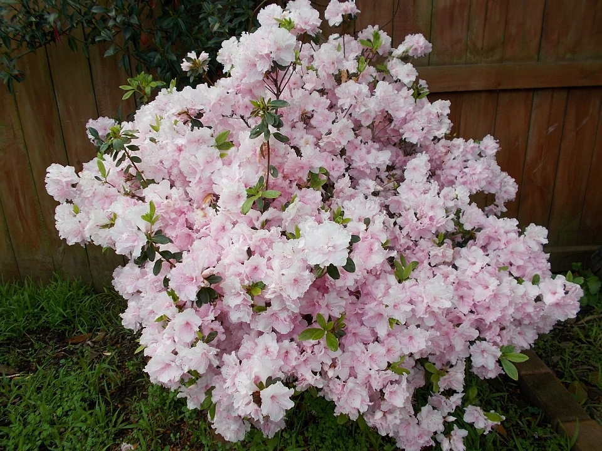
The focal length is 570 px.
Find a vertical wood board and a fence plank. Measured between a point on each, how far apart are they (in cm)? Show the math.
Vertical wood board: at (47, 155), depth: about 251.9 cm
Fence plank: at (76, 133), depth: about 249.2 cm
Gap in the image plane: about 16.7 cm
Depth gap = 251.9 - 249.2 = 2.7 cm
Total distance = sqrt(gap in the image plane^2 + depth gap^2) = sqrt(16.7^2 + 2.7^2) = 16.9 cm
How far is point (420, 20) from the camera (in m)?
2.408
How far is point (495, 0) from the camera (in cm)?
240.4
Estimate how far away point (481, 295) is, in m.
1.702
